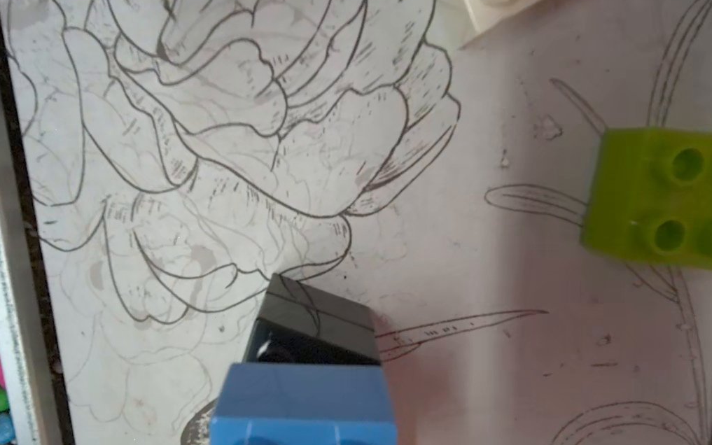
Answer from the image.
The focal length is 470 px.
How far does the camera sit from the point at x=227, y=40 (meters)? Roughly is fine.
Close to 0.13 meters.

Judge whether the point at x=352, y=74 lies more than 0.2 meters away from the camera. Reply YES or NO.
NO.

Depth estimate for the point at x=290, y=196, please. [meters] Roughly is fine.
Somewhere near 0.14 meters.

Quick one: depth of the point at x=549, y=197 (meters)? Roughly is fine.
Roughly 0.15 meters.

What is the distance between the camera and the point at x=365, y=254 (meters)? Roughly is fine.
0.15 meters from the camera.

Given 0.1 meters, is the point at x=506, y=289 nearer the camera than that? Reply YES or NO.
NO.

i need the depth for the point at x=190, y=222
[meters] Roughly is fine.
Looks like 0.14 meters.

